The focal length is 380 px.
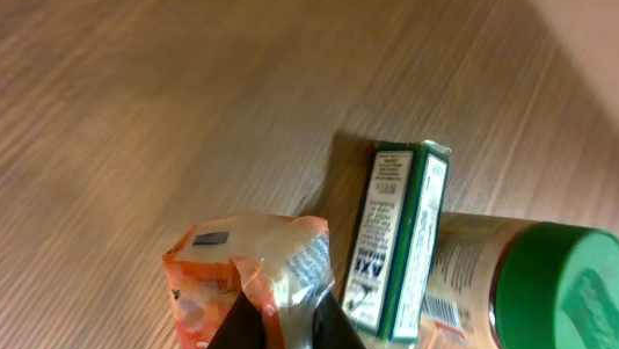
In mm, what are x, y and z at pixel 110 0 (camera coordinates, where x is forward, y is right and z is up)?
(144, -80, 70)

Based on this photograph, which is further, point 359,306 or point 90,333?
point 359,306

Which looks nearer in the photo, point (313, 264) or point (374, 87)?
point (313, 264)

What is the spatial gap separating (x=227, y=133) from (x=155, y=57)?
0.144ft

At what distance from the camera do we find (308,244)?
0.278 ft

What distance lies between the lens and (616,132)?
0.338 metres

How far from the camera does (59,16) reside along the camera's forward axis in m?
0.136

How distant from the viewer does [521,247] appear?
0.162 m

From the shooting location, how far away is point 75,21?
138mm

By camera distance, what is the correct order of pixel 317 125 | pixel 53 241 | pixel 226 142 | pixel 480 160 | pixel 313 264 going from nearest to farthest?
pixel 313 264, pixel 53 241, pixel 226 142, pixel 317 125, pixel 480 160

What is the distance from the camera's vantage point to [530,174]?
27.7 centimetres

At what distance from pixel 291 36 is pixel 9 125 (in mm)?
125

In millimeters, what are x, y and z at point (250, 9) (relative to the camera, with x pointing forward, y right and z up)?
(173, -28, 78)

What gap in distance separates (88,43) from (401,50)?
0.531 feet

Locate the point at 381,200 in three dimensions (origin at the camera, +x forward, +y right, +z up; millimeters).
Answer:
(185, 35, -12)

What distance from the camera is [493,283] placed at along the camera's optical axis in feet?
0.529

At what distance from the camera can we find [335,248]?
19.4 cm

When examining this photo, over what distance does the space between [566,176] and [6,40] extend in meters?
0.356

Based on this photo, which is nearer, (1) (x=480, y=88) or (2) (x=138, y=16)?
(2) (x=138, y=16)

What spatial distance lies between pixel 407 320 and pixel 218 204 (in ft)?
0.325

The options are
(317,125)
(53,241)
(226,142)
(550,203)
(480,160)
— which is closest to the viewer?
(53,241)

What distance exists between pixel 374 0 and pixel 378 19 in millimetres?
11

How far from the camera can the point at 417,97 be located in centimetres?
22.5
